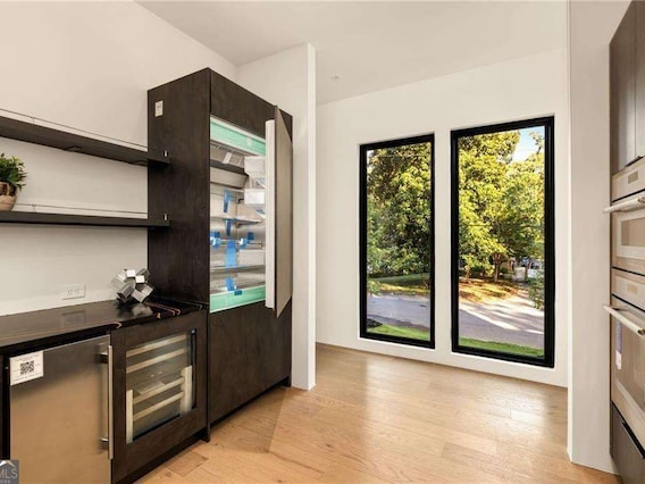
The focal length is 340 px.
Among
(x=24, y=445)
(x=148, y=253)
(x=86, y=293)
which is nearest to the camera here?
(x=24, y=445)

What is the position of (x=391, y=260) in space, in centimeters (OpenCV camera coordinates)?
(79, 22, 393)

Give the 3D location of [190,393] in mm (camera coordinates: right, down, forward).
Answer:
(-829, 947, 2075)

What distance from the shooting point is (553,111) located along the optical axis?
10.0ft

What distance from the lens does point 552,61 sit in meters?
3.05

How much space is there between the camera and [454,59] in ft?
10.5

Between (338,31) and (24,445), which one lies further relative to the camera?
(338,31)

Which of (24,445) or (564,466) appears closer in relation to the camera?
(24,445)

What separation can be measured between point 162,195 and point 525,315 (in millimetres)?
3378

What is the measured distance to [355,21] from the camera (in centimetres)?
264

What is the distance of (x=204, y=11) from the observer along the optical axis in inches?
97.7

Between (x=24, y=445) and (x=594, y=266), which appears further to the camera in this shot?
(x=594, y=266)

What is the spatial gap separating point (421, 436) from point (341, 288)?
2.06 meters

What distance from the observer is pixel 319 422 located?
2377 millimetres

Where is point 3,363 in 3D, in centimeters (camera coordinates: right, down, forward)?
(-124, 47, 126)

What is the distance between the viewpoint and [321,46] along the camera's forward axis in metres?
2.96

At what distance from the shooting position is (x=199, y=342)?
2.09m

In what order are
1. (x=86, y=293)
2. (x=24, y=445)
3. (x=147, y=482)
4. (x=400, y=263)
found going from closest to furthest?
(x=24, y=445), (x=147, y=482), (x=86, y=293), (x=400, y=263)

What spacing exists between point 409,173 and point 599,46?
1.99m

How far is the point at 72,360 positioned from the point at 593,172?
9.27 feet

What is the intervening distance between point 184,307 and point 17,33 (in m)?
1.77

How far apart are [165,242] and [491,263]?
118 inches

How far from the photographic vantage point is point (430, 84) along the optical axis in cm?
356
